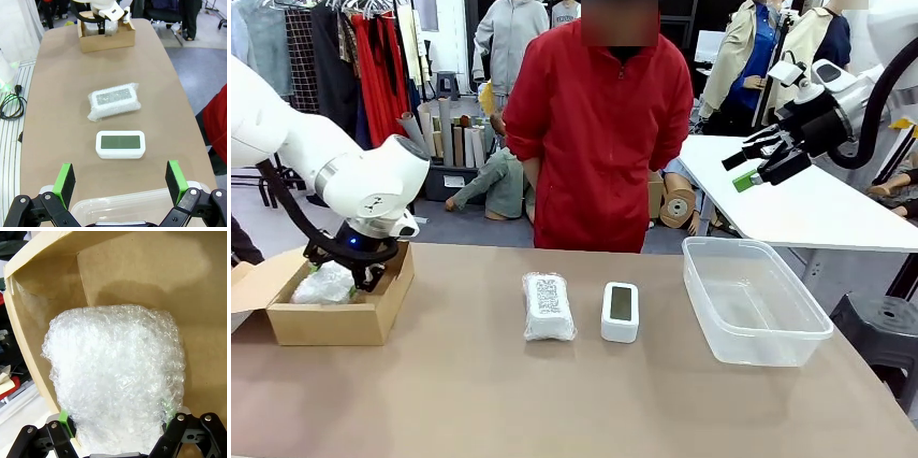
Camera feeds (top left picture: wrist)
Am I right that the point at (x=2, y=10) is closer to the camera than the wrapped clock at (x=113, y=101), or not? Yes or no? No.
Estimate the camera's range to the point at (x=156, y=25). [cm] 247.1 centimeters.
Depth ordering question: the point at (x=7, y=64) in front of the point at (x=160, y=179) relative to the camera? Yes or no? No.
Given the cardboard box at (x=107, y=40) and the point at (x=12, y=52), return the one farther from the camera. The point at (x=12, y=52).
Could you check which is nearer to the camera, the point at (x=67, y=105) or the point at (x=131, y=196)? The point at (x=131, y=196).
